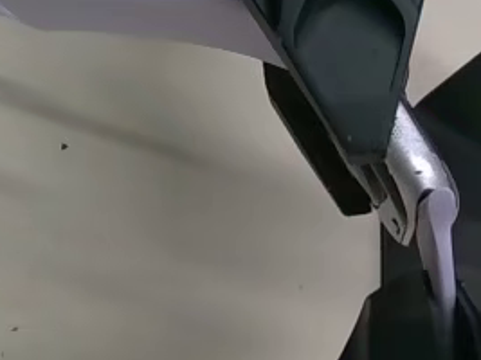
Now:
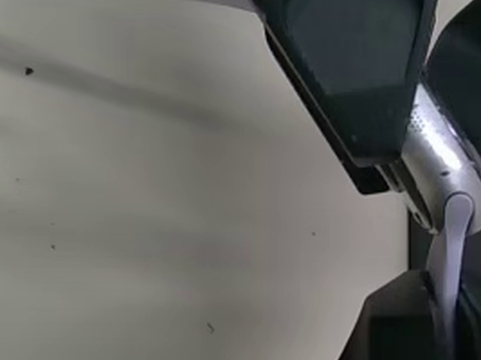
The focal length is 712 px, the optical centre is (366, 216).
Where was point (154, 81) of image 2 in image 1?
[166, 152]
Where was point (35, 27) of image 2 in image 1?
[68, 106]
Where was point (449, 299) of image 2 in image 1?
on the gripper
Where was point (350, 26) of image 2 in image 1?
moved
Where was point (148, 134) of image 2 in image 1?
[162, 198]
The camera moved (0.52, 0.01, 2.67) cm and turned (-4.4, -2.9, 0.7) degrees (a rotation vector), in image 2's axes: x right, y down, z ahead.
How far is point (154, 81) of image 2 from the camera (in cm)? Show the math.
In image 1: (166, 152)
Lens distortion: small
Corrected for the turn = (166, 152) rotated by (4.4, 2.9, -0.7) degrees = (202, 100)
Parallax in x = 202 − 154 = 48 px
Pixels from centre = 202 − 366 = -164 px
Depth = (focal length × move right − pixels from centre × move ahead) / parallax = (712 × 0.52 − (-164) × 2.67) / 48 = (370.24 − (-437.88)) / 48 = 808.12 / 48 = 16.8 cm
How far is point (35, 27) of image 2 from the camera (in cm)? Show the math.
In image 1: (68, 106)
Lens distortion: small
Corrected for the turn = (68, 106) rotated by (4.4, 2.9, -0.7) degrees = (104, 55)
Parallax in x = 104 − 35 = 69 px
Pixels from centre = 104 − 366 = -262 px
Depth = (focal length × move right − pixels from centre × move ahead) / parallax = (712 × 0.52 − (-262) × 2.67) / 69 = (370.24 − (-699.54)) / 69 = 1069.78 / 69 = 15.5 cm
